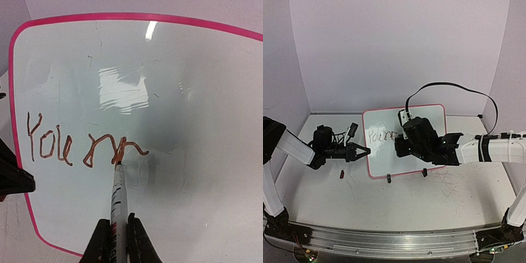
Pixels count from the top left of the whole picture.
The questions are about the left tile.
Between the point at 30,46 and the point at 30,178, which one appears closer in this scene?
the point at 30,46

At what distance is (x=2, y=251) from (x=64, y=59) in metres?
0.325

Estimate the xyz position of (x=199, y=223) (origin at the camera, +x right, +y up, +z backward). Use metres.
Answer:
(0.069, -0.091, -0.166)

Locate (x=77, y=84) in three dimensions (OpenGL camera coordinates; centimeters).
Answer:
(-4.2, 3.7, -14.0)

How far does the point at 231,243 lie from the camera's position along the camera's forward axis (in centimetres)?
17.1

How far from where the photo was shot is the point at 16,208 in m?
0.276

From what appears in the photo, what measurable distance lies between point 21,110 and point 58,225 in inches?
5.69

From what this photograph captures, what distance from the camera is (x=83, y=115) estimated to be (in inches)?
5.81

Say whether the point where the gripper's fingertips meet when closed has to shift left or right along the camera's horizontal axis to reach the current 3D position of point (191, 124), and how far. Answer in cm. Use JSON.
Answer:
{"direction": "right", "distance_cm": 4.9}

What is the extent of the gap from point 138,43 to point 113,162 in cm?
9.6

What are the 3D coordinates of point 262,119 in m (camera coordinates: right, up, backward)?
(0.105, 0.010, -0.126)

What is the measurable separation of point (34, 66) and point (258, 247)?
31.6 centimetres

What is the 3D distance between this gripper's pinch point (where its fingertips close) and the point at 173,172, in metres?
0.073

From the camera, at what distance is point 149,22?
11.6cm

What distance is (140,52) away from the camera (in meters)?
0.125

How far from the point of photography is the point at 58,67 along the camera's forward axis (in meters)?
0.137

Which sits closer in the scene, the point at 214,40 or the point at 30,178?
the point at 214,40

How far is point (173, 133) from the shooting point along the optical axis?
0.141m

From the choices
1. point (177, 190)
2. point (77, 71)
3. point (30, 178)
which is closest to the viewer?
point (77, 71)

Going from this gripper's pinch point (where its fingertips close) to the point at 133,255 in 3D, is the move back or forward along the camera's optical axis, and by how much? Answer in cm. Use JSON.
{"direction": "back", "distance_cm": 2.7}

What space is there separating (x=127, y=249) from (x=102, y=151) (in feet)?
0.308

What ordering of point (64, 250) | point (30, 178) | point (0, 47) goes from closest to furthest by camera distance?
point (30, 178) → point (64, 250) → point (0, 47)

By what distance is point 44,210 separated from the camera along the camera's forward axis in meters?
0.195

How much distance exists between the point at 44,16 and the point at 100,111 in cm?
64.6

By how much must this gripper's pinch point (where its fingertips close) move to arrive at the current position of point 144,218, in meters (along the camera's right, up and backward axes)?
(0.018, -0.034, -0.080)

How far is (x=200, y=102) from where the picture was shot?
0.430ft

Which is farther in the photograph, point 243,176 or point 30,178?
point 30,178
